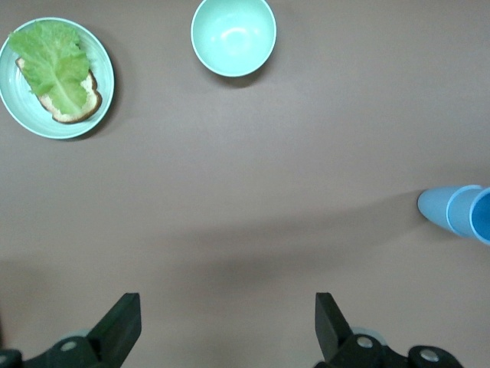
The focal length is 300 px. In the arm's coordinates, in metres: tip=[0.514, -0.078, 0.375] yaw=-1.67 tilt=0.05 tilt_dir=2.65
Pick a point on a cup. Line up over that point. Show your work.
Cup: at (468, 212)
Going straight down, the gripper lands at: (246, 193)
Gap right in the image ≈ 0.304 m
Gap up in the image ≈ -0.010 m
Image right, in the arm's axes = (cos(yaw), sin(yaw)) = (cos(-1.67), sin(-1.67)) = (-0.099, -0.995)
Image up, in the arm's axes = (-sin(yaw), cos(yaw)) = (0.995, -0.099)
Move = gap right · image right + gap up · image up = 0.304 · (-0.099, -0.995) + (-0.010) · (0.995, -0.099) = (-0.040, -0.301) m
Target = tip + move = (0.514, -0.078) + (-0.040, -0.301) = (0.474, -0.379) m
Length of the move = √((-0.040)² + (-0.301)²) = 0.304 m
Already lined up (within 0.02 m)? 0.304 ≥ 0.02, so no
